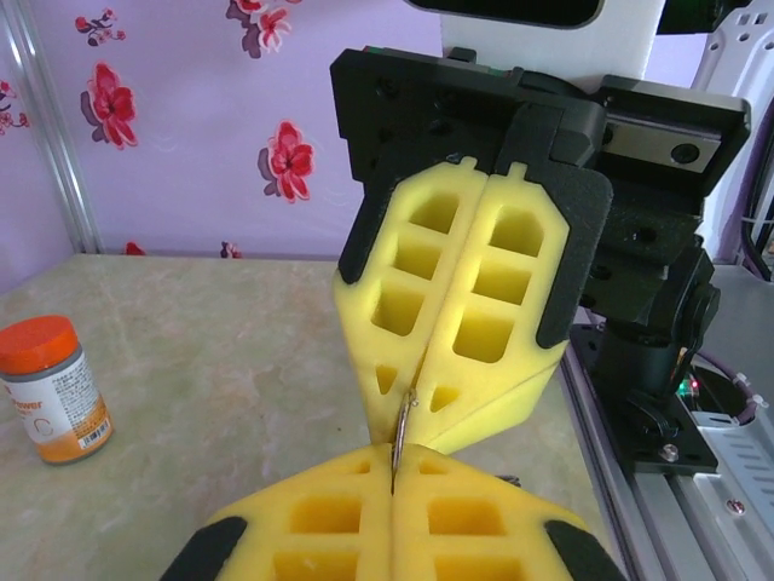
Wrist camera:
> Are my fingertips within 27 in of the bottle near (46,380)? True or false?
true
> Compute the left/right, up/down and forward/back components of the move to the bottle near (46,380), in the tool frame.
left 9.8 in, down 5.9 in and forward 7.5 in
